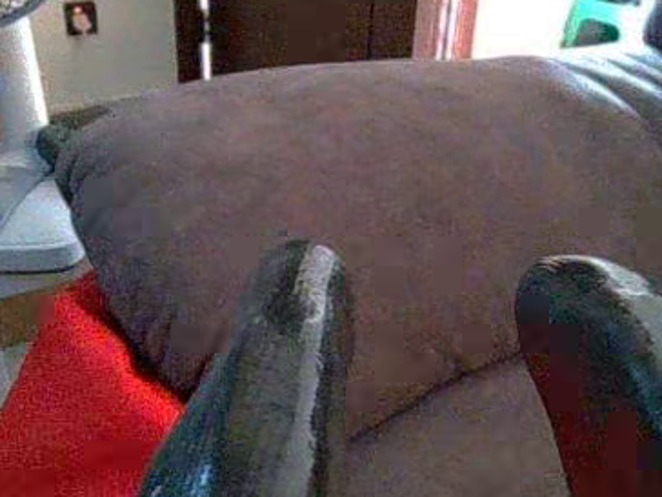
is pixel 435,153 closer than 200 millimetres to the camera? no
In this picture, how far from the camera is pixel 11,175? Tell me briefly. Depth: 792 millimetres.
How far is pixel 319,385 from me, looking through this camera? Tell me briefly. Around 67 millimetres.
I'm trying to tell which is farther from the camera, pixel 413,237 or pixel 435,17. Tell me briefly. Probably pixel 435,17.
